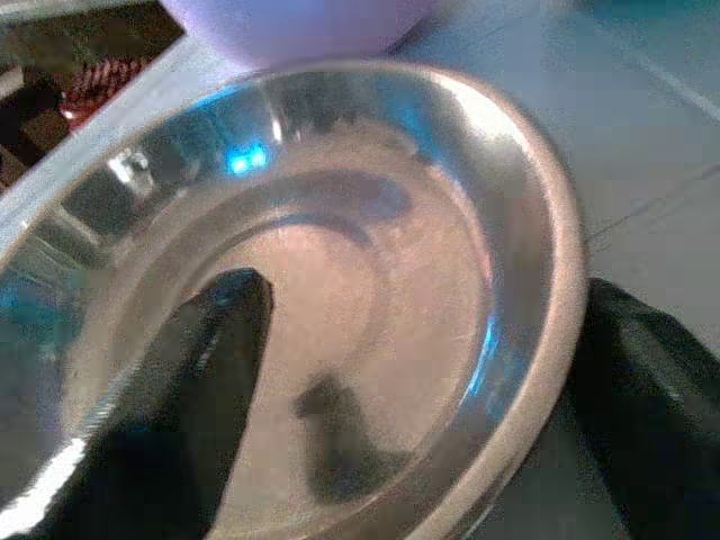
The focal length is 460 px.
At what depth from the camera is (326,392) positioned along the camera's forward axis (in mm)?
111

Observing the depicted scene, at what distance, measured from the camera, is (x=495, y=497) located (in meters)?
0.062

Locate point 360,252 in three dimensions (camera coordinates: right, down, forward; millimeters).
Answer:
(1, -3, 134)

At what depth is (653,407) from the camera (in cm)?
6.4

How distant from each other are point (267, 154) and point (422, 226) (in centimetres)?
6.7

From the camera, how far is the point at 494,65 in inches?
6.63

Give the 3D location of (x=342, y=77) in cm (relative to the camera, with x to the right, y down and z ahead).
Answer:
(-0.5, -5.8, 14.2)

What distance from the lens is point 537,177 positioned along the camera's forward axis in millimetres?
93

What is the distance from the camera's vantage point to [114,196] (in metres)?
0.162

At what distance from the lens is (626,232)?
0.358ft

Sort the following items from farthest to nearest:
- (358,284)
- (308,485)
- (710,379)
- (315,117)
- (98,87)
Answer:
(98,87) → (315,117) → (358,284) → (308,485) → (710,379)

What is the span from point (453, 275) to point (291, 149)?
7.7 centimetres

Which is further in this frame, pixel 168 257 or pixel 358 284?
pixel 168 257

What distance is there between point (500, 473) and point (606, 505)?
0.082ft

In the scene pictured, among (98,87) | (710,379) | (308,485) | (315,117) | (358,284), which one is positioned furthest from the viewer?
(98,87)

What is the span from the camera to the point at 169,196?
0.166 meters

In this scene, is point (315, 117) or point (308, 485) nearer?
point (308, 485)

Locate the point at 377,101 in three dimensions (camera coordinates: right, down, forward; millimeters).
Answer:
(6, -50, 139)

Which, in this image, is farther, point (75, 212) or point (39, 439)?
point (75, 212)

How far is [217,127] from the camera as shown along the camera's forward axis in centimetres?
16.1

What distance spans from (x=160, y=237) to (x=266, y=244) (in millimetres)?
44

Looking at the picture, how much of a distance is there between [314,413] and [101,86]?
42.09 inches
